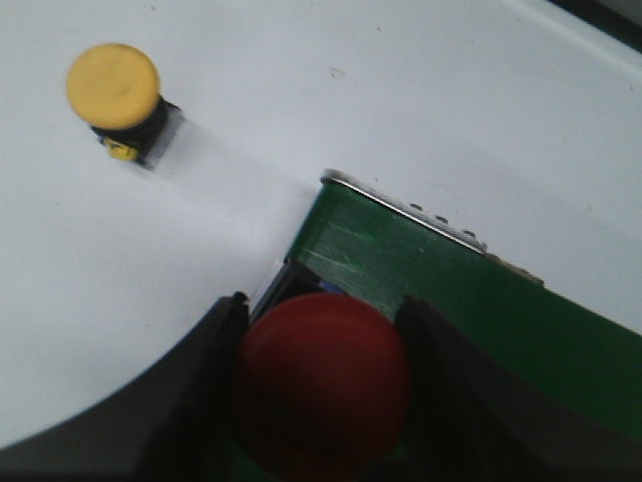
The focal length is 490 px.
Distance of pixel column 354, row 152 from the lens?
1: 30cm
2: 15cm
1: 30cm
Please determine how far apart pixel column 514, row 111 and pixel column 556, row 97 are.
1: 11cm
2: 7cm
3: 5cm
4: 3cm
4: 3cm
Need depth of pixel column 556, row 97 from the camera.
1: 32cm
2: 52cm
1: 32cm
